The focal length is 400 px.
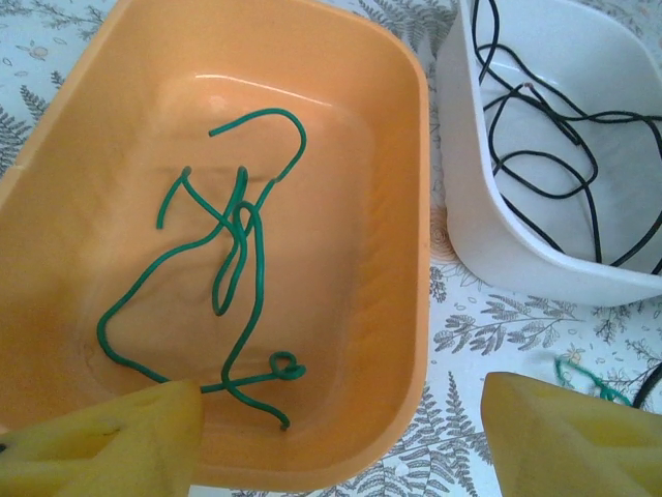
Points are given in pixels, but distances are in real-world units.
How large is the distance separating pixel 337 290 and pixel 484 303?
94 mm

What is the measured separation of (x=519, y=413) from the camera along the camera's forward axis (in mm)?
76

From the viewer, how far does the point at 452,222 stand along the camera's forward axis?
247mm

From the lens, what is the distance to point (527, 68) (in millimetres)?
353

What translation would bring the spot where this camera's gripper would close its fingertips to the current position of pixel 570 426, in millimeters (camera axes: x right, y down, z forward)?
(39, -4, -26)

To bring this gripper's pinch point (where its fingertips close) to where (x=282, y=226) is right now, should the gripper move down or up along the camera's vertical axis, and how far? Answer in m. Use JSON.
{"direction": "up", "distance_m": 0.047}

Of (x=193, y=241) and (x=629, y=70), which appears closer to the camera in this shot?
(x=193, y=241)

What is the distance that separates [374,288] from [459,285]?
0.227ft

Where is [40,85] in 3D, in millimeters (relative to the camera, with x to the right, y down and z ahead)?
(-176, -98, 238)

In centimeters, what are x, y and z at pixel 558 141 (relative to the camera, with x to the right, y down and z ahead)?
(18.5, -8.9, 33.1)

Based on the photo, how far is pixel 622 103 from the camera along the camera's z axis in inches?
12.00

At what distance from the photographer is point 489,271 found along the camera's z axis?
23.7 cm

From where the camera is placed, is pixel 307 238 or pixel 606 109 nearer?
pixel 307 238

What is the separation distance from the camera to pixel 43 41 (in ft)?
0.830

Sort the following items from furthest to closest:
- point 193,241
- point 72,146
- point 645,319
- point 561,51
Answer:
1. point 561,51
2. point 645,319
3. point 193,241
4. point 72,146

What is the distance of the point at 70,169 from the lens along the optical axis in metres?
0.171

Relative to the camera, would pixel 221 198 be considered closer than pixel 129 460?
No

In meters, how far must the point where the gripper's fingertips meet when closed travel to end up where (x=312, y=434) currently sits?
0.102

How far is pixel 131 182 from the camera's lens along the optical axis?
21.7 centimetres

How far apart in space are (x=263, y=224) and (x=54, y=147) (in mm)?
104

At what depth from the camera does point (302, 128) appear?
10.15 inches

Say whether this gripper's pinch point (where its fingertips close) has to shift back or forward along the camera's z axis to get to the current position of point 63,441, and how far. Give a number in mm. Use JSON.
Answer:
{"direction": "back", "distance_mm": 24}

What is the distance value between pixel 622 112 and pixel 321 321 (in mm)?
279

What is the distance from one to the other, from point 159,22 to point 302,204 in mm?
126

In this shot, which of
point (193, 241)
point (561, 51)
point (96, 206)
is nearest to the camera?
point (96, 206)

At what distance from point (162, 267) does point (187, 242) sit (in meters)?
0.018

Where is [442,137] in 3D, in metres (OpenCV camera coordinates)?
(0.076, -0.079, 0.284)
